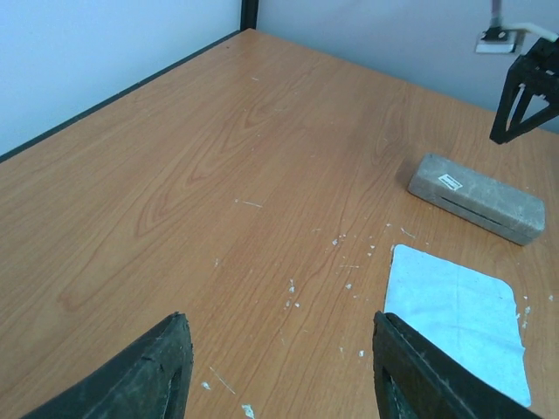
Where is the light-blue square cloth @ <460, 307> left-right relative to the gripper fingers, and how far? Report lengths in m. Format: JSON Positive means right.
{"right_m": 0.186}

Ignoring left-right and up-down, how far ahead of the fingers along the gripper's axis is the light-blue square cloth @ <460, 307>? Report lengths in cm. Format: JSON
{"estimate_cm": 20.6}

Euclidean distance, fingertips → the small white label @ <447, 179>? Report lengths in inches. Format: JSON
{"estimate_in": 16.2}

